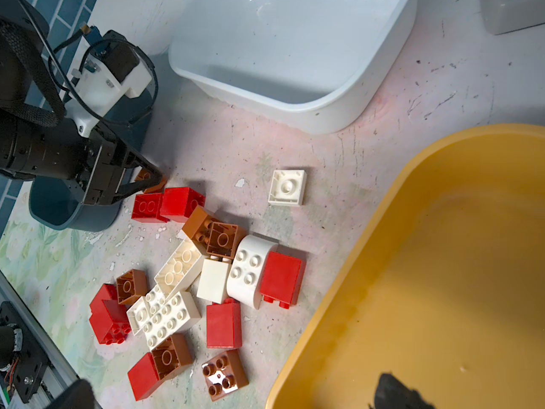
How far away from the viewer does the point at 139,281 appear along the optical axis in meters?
0.33

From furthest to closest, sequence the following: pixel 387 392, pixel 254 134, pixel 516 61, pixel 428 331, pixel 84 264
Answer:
pixel 84 264
pixel 254 134
pixel 516 61
pixel 428 331
pixel 387 392

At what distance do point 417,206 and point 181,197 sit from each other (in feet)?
0.73

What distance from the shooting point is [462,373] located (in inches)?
8.01

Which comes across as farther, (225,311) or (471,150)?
(225,311)

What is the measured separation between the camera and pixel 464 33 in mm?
276

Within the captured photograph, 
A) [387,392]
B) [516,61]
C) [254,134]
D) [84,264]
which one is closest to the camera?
[387,392]

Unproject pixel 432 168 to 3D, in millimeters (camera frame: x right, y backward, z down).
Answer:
(100, -204, -20)

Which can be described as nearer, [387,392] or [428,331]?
[387,392]

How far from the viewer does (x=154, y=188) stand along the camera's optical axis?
360mm

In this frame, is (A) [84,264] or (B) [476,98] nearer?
(B) [476,98]

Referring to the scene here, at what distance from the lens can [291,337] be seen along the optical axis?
25.4 centimetres

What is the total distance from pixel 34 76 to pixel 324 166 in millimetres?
242

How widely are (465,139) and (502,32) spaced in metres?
0.13

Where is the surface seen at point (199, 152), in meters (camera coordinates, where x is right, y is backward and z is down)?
(-0.096, -0.365, -0.062)

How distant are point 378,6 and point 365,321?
0.28 m

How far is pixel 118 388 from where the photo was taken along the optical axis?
12.28 inches

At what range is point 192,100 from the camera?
397 mm

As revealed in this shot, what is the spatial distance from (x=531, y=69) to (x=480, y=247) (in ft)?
0.43

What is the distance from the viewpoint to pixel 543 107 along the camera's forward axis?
0.24 meters

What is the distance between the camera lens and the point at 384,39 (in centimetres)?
23.0

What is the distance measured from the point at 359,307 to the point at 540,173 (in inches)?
5.21

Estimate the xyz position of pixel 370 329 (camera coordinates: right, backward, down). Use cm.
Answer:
(7.4, -23.0, 9.2)
